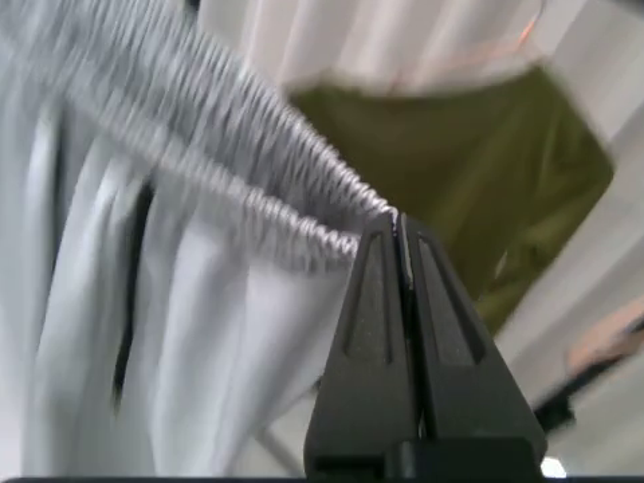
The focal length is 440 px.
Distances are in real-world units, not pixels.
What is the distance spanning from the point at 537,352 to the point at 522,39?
78.9 centimetres

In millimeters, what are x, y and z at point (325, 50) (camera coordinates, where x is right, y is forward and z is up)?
(11, 1216, 539)

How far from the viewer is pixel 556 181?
1.569 feet

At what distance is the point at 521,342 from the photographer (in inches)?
44.94

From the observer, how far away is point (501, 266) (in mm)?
575

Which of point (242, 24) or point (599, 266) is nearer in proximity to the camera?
point (599, 266)

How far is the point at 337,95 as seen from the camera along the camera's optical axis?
1.315 feet

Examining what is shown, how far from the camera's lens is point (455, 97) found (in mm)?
396

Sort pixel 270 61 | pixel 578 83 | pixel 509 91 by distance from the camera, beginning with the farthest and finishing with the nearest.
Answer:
pixel 270 61
pixel 578 83
pixel 509 91

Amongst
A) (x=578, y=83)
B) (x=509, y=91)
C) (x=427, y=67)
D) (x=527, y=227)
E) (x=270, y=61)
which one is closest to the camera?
(x=509, y=91)

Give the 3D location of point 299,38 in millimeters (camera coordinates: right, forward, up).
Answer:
(-62, 1242, 583)

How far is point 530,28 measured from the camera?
0.870 meters

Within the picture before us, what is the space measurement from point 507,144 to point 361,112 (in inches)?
6.44

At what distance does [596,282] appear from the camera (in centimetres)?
96.7

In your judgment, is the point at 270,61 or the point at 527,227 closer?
the point at 527,227

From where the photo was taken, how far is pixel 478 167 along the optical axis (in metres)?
0.456

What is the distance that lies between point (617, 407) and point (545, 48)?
35.38 inches

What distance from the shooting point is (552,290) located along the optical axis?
40.94 inches

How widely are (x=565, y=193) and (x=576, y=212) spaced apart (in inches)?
1.65

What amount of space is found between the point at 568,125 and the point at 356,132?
226mm

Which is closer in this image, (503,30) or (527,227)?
(527,227)

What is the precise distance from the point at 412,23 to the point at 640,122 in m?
0.561

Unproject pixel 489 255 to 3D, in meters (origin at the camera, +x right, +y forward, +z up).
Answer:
(0.221, 0.556, -0.018)
